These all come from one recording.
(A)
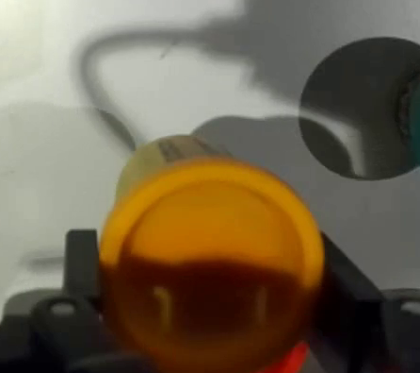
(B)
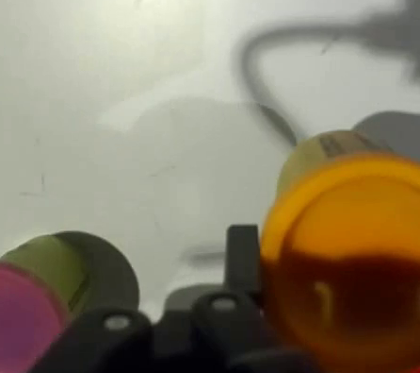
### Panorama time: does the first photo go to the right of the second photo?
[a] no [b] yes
b

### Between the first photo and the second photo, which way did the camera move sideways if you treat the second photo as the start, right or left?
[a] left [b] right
b

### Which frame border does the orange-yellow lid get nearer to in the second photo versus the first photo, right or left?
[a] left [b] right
b

